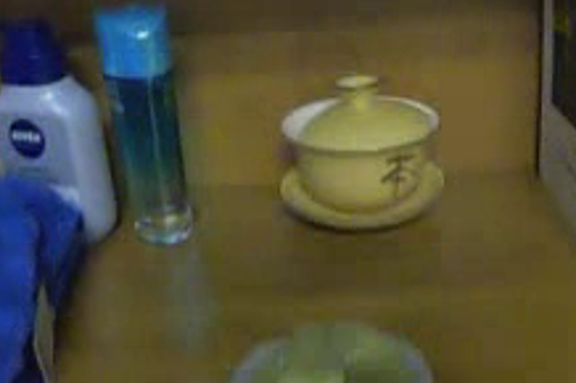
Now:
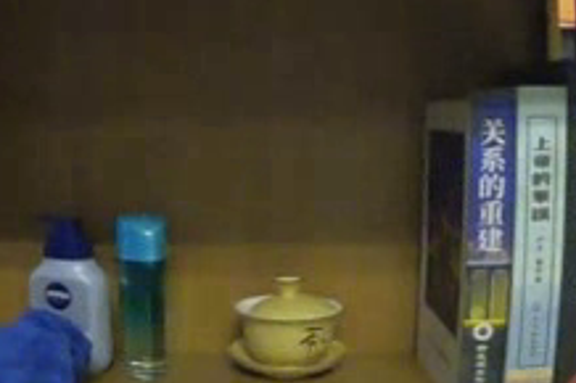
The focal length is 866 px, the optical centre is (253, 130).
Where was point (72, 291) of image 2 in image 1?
[46, 130]
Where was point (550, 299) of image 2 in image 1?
out of view
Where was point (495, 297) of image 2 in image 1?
out of view
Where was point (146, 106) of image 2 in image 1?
out of view
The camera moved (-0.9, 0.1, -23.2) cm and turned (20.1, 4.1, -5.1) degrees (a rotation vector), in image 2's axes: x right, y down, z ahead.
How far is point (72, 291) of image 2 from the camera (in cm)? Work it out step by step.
Same point in image 1: (46, 130)
Lens distortion: too large to triangulate
Depth: about 64.9 cm
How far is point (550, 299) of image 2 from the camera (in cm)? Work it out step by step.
Same point in image 1: out of view, so can't triangulate
Depth: about 55.3 cm
